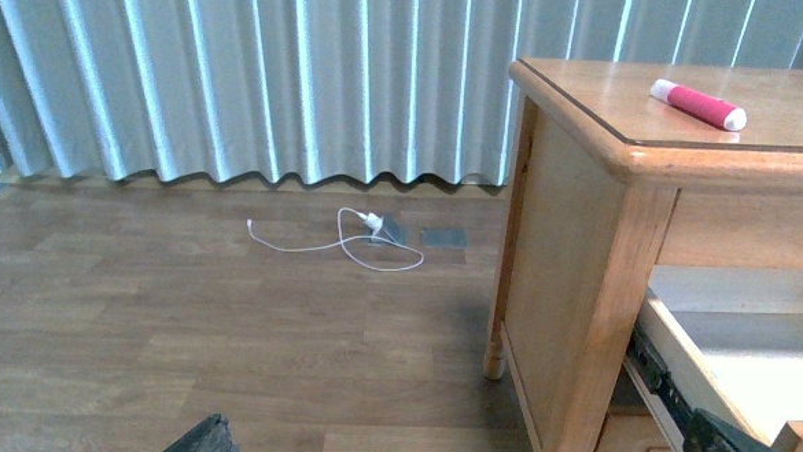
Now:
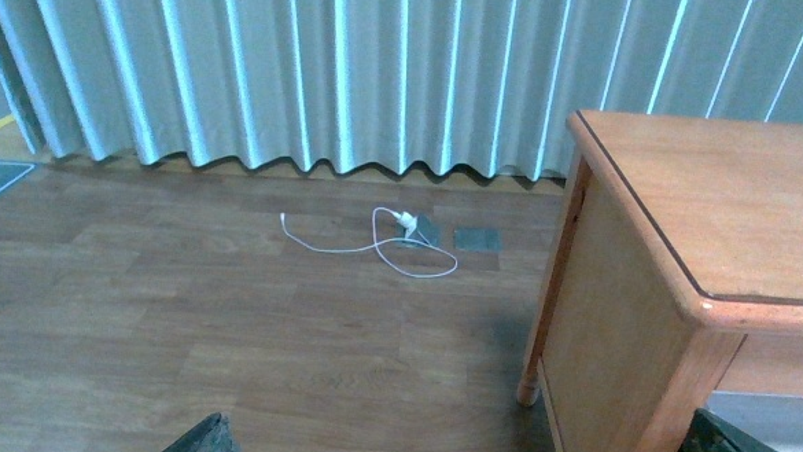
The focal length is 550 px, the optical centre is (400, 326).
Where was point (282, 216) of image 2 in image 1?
[248, 222]
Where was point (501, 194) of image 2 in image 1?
[468, 200]
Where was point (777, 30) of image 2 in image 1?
[716, 33]
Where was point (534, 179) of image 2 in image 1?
[499, 183]
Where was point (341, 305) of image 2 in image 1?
[306, 297]
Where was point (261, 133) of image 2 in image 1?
[229, 147]
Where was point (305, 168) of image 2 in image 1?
[273, 179]
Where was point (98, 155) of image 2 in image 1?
[65, 173]
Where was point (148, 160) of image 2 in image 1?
[116, 176]
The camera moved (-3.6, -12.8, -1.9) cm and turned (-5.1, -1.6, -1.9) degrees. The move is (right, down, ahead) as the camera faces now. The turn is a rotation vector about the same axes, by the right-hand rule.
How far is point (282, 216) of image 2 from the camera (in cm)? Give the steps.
Same point in image 1: (248, 222)
Lens distortion: small
Without the rotation = (248, 222) rotated by (5.1, 1.6, 1.9) degrees = (266, 166)
Parallax in y = 166 − 216 = -50 px
Pixels from centre = 166 − 326 = -160 px
Depth = (focal length × move down − pixels from centre × move ahead) ÷ parallax = (550 × (-12.8) − (-160) × (-1.9)) ÷ (-50) = (-7040 − 304) ÷ (-50) = -7344 ÷ (-50) = 146.9 cm
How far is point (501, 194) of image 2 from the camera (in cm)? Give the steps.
Same point in image 1: (468, 200)
Lens distortion: small
Without the rotation = (468, 200) rotated by (5.1, 1.6, 1.9) degrees = (491, 149)
Parallax in y = 149 − 194 = -45 px
Pixels from centre = 149 − 326 = -177 px
Depth = (focal length × move down − pixels from centre × move ahead) ÷ parallax = (550 × (-12.8) − (-177) × (-1.9)) ÷ (-45) = (-7040 − 336.3) ÷ (-45) = -7376.3 ÷ (-45) = 163.9 cm
